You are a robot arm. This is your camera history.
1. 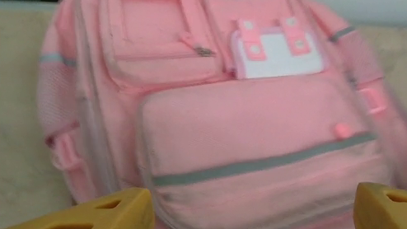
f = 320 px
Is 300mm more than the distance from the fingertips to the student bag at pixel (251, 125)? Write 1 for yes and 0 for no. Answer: 1
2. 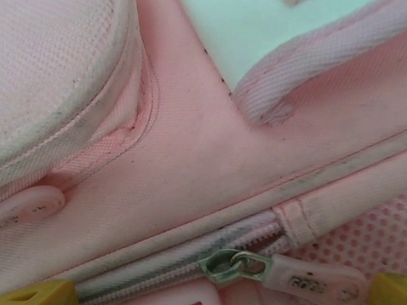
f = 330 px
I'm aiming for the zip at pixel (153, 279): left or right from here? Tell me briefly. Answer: Left, judging by the image.
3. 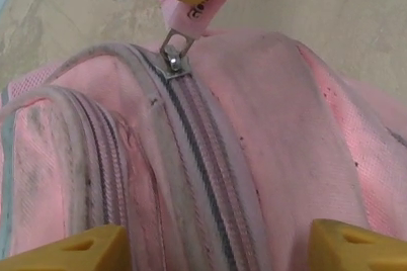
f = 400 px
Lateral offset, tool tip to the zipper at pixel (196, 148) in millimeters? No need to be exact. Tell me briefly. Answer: From here, 5mm left.
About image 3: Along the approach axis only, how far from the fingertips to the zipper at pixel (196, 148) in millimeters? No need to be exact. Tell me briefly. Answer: 16mm along the approach axis.
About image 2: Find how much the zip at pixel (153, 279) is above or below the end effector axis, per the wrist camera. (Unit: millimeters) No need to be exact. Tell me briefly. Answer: Offset is 2mm up.
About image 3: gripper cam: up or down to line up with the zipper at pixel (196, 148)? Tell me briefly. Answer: Up.
